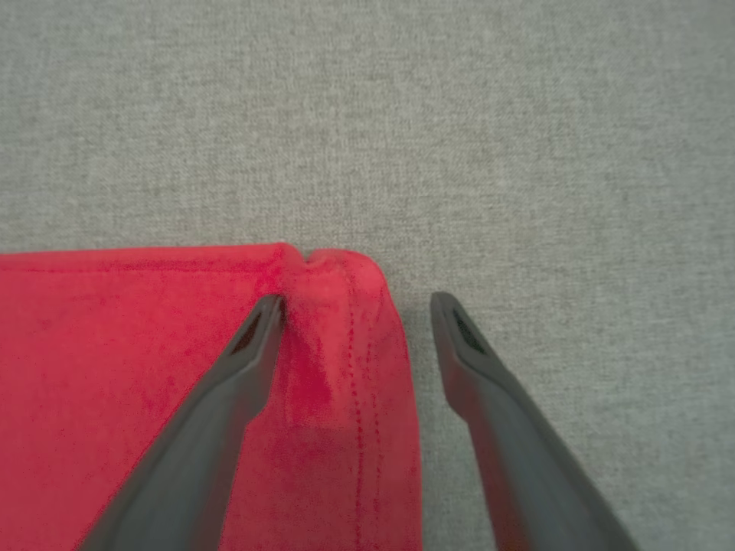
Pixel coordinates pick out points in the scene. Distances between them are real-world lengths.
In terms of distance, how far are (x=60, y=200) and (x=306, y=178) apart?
0.08 meters

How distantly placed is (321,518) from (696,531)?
11.2cm

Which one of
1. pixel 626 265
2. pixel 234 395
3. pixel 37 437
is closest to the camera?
pixel 234 395

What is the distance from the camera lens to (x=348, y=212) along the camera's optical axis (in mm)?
114

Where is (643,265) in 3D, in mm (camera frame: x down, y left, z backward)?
(-3, -85, -121)

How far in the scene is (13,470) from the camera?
9.5cm

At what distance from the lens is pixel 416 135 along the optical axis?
0.392 ft

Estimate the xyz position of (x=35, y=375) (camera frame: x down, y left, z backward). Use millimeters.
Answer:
(28, 94, -99)

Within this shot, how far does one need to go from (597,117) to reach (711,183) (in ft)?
0.14

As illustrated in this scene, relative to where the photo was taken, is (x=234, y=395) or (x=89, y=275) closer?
(x=234, y=395)

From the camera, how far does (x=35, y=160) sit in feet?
0.36

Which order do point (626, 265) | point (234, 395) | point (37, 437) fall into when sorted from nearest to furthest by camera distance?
1. point (234, 395)
2. point (37, 437)
3. point (626, 265)

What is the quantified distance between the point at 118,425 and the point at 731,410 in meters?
0.18

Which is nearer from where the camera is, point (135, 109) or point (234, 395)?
point (234, 395)

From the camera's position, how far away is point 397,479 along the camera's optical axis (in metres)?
0.10

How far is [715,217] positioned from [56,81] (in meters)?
0.22

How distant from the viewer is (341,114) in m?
0.12

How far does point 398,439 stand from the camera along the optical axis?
0.346 ft

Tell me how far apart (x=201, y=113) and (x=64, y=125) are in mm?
44

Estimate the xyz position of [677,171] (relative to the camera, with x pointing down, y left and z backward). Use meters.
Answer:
(-0.034, -0.101, -0.127)

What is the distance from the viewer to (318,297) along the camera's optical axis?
9.6 cm

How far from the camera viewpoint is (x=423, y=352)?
11.1 centimetres
